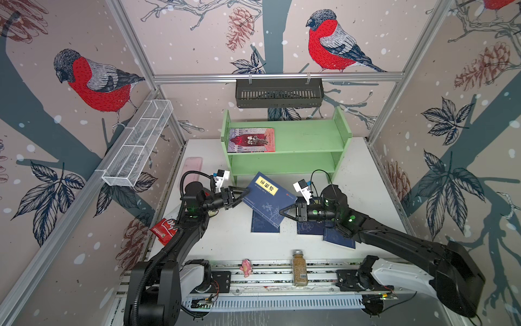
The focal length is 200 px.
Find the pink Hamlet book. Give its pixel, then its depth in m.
(239, 140), 0.838 m
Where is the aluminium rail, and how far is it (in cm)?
(267, 279), 76.3 cm
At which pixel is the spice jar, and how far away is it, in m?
(299, 275), 0.714 m
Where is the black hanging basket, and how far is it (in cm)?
(258, 94), 107.3 cm
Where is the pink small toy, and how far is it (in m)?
(246, 267), 0.759 m
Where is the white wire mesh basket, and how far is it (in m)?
(124, 170), 0.704 m
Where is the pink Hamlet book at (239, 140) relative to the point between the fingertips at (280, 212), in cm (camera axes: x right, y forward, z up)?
-16.3, 12.7, 26.9
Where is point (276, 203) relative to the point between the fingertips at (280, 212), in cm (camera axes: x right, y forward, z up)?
-1.4, 1.5, 2.7
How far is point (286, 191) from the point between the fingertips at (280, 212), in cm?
7.9
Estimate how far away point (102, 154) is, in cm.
68.7
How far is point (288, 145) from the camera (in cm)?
82.4
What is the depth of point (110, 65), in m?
0.72
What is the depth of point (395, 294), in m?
0.70
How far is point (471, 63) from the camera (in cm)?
63.0
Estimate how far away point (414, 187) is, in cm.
89.1
